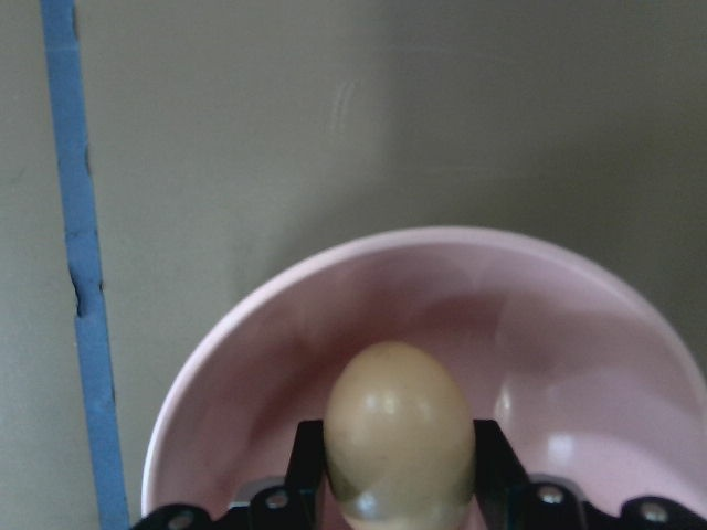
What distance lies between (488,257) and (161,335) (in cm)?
10.7

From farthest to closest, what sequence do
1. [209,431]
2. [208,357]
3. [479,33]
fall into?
[479,33], [209,431], [208,357]

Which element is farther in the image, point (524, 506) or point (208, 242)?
point (208, 242)

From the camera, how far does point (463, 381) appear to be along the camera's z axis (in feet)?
0.531

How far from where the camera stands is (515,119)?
15.6cm

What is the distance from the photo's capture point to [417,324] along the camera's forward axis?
0.505 ft

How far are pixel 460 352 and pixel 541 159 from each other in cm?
6.5

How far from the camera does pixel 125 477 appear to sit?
0.566 feet

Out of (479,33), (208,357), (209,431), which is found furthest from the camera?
(479,33)

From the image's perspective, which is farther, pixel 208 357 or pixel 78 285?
pixel 78 285

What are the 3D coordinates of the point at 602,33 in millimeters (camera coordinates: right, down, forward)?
(73, -69, 153)

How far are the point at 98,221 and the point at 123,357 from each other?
0.145 ft

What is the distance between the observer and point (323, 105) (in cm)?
15.4

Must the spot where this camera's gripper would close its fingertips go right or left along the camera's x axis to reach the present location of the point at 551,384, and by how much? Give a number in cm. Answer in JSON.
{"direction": "right", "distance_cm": 4.6}

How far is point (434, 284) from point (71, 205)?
0.113 metres

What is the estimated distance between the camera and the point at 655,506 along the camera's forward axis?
10.4 cm

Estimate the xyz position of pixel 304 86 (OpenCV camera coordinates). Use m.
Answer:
(-0.016, -0.053, 0.153)

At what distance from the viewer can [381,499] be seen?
5.12 inches

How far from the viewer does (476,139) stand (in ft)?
0.514

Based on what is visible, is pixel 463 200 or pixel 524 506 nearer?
pixel 524 506

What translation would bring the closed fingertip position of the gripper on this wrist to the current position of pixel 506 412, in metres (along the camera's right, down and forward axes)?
(0.035, -0.011, 0.001)

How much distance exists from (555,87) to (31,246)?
16.8 centimetres

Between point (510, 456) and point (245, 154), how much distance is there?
0.372 ft

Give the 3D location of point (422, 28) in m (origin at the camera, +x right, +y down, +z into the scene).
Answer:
(0.019, -0.070, 0.151)

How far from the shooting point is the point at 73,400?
16.7 cm

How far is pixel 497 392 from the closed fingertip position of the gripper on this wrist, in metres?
0.037
